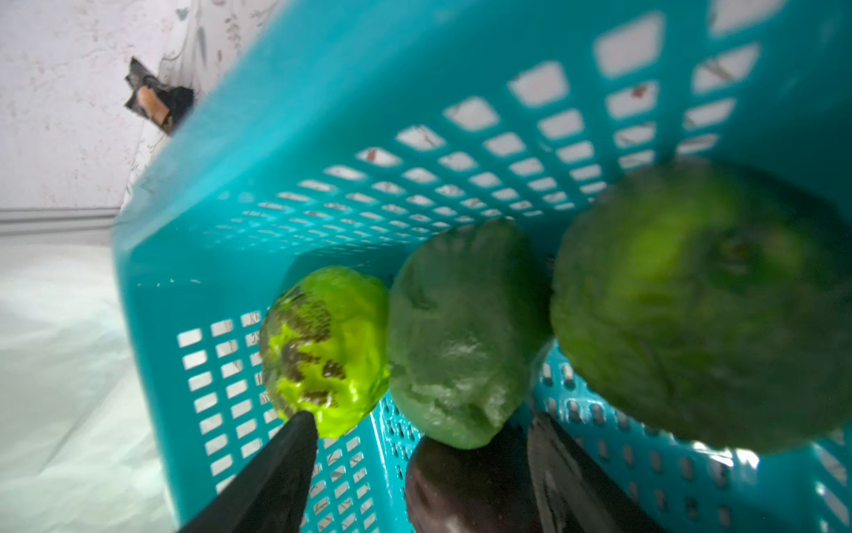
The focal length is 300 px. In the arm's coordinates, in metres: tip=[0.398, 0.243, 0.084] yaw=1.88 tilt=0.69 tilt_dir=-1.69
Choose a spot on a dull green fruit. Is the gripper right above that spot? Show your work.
Dull green fruit: at (460, 332)
Where the gripper would land: (434, 421)
Error right in the picture ≈ 0.007 m
Error up in the picture ≈ 0.030 m
Picture right, in the arm's axes = (cos(yaw), sin(yaw)) = (cos(1.88), sin(1.88)) = (-0.304, 0.953)
Picture up, in the arm's axes = (-sin(yaw), cos(yaw)) = (-0.953, -0.304)
Move = error right × picture right + error up × picture up = 0.007 × (-0.304, 0.953) + 0.030 × (-0.953, -0.304) = (-0.031, -0.002) m
New position = tip + move = (0.398, 0.243) + (-0.031, -0.002) = (0.367, 0.241) m
Distance to move = √((-0.031)² + (-0.002)²) = 0.031 m
Lined up (within 0.02 m)? 0.031 ≥ 0.02, so no
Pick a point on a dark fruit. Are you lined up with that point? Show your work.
Dark fruit: at (460, 489)
Where the gripper would land: (434, 421)
Error right in the picture ≈ 0.005 m
Error up in the picture ≈ -0.032 m
Picture right, in the arm's axes = (cos(yaw), sin(yaw)) = (cos(1.88), sin(1.88)) = (-0.304, 0.953)
Picture up, in the arm's axes = (-sin(yaw), cos(yaw)) = (-0.953, -0.304)
Move = error right × picture right + error up × picture up = 0.005 × (-0.304, 0.953) + (-0.032) × (-0.953, -0.304) = (0.029, 0.014) m
New position = tip + move = (0.398, 0.243) + (0.029, 0.014) = (0.427, 0.257) m
Distance to move = √(0.029² + 0.014²) = 0.032 m
Lined up (within 0.02 m)? 0.032 ≥ 0.02, so no
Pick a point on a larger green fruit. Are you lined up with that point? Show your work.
Larger green fruit: at (691, 300)
Where the gripper would land: (434, 421)
Error right in the picture ≈ 0.057 m
Error up in the picture ≈ 0.052 m
Picture right, in the arm's axes = (cos(yaw), sin(yaw)) = (cos(1.88), sin(1.88)) = (-0.304, 0.953)
Picture up, in the arm's axes = (-sin(yaw), cos(yaw)) = (-0.953, -0.304)
Move = error right × picture right + error up × picture up = 0.057 × (-0.304, 0.953) + 0.052 × (-0.953, -0.304) = (-0.067, 0.039) m
New position = tip + move = (0.398, 0.243) + (-0.067, 0.039) = (0.331, 0.282) m
Distance to move = √((-0.067)² + 0.039²) = 0.078 m
Lined up (within 0.02 m)? 0.078 ≥ 0.02, so no
